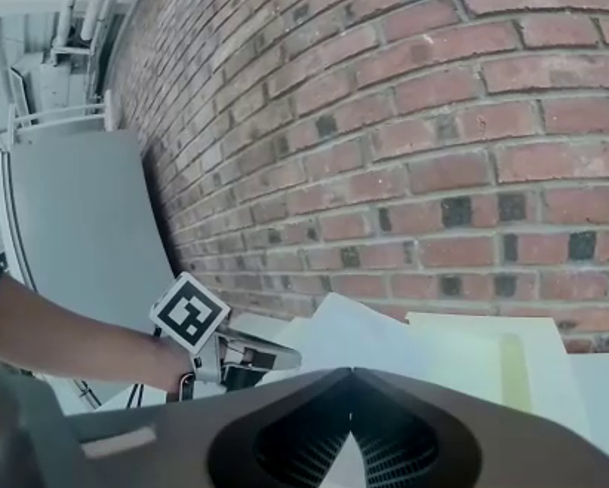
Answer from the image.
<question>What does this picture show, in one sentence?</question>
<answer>A person's arm with a gripper device bearing a square black-and-white marker reaches towards some sheets of paper beside a red brick wall, with part of another gripper in the foreground.</answer>
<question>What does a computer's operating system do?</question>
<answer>It manages the computer's hardware and lets other programs run on it.</answer>
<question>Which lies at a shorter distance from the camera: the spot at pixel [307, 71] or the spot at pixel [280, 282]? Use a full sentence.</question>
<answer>Of the two, the spot at pixel [307, 71] and the spot at pixel [280, 282], the one nearest the camera is the spot at pixel [307, 71].</answer>
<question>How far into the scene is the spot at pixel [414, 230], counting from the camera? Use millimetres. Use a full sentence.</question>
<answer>The picture puts the spot at pixel [414, 230] at a depth of 316mm.</answer>
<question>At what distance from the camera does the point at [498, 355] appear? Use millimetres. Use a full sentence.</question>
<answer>The range from the camera to the point at [498, 355] is 235mm.</answer>
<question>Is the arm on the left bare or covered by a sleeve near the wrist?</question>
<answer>Bare</answer>
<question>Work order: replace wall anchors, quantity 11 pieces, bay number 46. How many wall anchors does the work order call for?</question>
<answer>The work order calls for 11 pieces.</answer>
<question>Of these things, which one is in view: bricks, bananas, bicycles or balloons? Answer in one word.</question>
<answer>Bricks</answer>
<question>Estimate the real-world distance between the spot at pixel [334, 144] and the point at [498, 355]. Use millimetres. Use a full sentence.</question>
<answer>The distance separating the spot at pixel [334, 144] and the point at [498, 355] is roughly 438mm.</answer>
